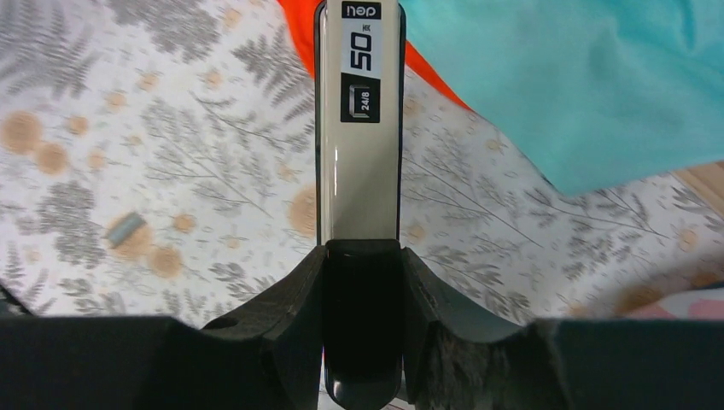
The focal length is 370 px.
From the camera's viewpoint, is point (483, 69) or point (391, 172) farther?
point (483, 69)

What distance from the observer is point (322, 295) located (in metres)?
0.128

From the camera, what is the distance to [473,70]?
292 millimetres

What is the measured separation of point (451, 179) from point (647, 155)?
0.460 feet

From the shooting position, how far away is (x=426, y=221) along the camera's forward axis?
313mm

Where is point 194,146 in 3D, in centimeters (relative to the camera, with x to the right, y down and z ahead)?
(-15.4, -5.6, 33.0)

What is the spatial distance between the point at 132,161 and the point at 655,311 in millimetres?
435

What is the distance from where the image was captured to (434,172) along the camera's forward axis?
0.315m

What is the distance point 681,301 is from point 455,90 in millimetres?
217

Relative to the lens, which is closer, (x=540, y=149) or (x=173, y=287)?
(x=540, y=149)

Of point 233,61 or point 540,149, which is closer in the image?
point 540,149

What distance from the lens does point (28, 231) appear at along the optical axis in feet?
1.105

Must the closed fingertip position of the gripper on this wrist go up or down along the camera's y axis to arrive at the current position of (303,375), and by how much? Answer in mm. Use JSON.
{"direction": "down", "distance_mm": 25}

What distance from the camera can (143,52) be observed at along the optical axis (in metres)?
0.338

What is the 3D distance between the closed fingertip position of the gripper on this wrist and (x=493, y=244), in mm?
193

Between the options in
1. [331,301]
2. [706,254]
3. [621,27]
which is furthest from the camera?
[706,254]

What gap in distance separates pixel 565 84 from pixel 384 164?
21.9 centimetres

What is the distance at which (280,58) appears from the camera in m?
0.329

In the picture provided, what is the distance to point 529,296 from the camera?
0.304 m

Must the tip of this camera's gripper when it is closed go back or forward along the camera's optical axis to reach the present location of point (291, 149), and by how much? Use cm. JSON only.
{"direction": "forward", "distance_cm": 17.5}

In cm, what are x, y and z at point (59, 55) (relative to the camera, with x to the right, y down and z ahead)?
(-28.8, -14.4, 34.3)

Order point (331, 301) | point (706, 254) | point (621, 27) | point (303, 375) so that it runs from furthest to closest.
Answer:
point (706, 254), point (621, 27), point (331, 301), point (303, 375)

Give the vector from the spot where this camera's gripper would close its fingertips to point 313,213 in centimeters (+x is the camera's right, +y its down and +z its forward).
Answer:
(-4.4, -1.5, 17.1)

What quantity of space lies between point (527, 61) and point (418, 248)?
0.167 m

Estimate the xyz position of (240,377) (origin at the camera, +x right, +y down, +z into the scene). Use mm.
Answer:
(-18, 24, 52)

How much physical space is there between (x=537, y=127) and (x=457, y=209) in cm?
9.0

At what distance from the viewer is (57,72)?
1.124 feet
